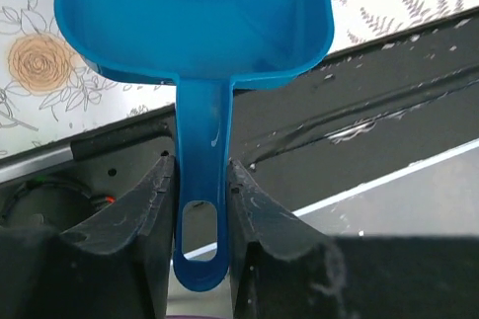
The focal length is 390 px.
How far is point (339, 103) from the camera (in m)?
0.321
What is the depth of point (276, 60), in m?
0.177
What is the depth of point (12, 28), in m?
0.244
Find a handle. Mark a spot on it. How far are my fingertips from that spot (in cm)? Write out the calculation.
Where the fingertips would meet: pixel (199, 163), depth ~ 14.9 cm
Handle: pixel (204, 100), depth ~ 14.0 cm
Forward = object depth - fingertip depth = 14.0 - 14.9 = -0.9 cm
Right of the fingertips ~ 0.2 cm
Down from the fingertips ~ -2.4 cm
Straight-line distance = sqrt(forward**2 + right**2 + down**2) = sqrt((-0.9)**2 + 0.2**2 + (-2.4)**2) = 2.6 cm
